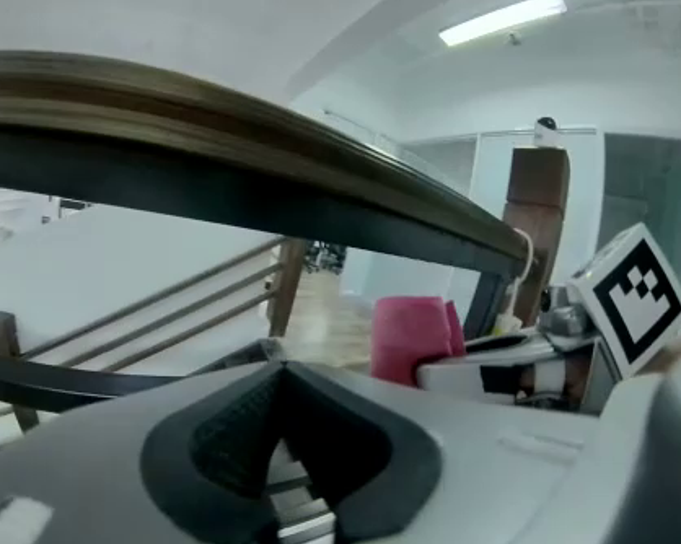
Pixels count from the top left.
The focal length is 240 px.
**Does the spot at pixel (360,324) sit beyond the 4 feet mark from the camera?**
yes

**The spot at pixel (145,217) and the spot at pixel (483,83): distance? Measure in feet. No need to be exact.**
I get 11 feet.

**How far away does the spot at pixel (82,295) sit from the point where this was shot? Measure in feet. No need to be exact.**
3 feet, roughly.

